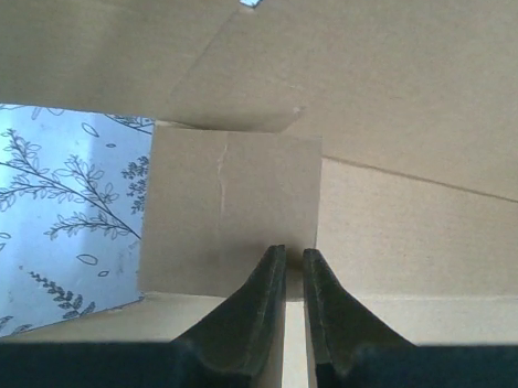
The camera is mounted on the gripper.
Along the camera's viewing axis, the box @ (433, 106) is 169 mm out.
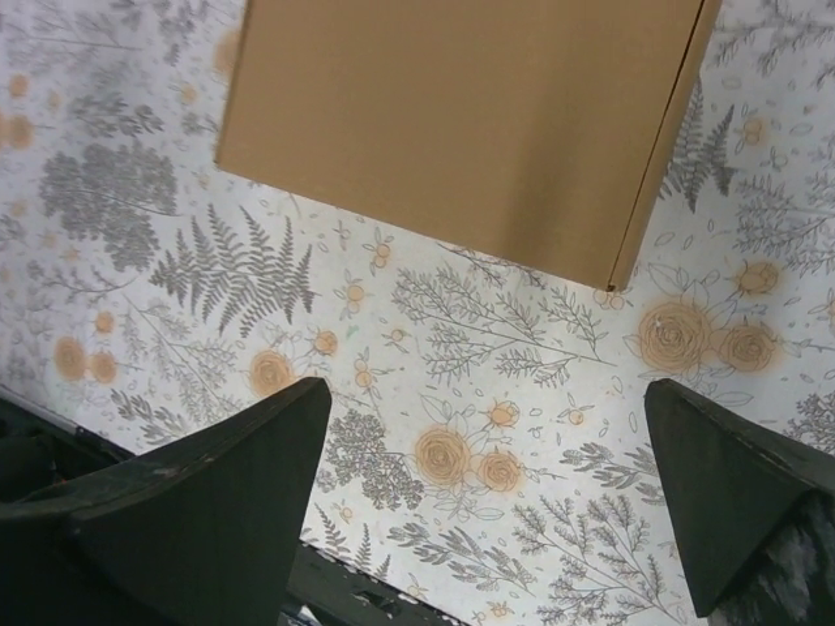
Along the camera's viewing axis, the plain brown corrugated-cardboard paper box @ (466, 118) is 295 mm out.
